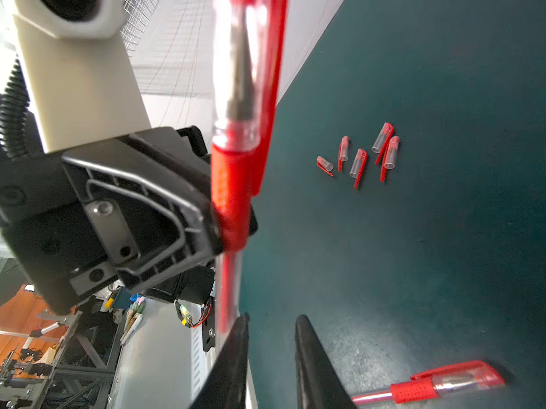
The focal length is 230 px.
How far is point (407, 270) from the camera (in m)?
0.197
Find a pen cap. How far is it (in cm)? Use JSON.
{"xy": [390, 159], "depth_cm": 25.3}
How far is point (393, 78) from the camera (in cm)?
31.4
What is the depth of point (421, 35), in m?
0.307
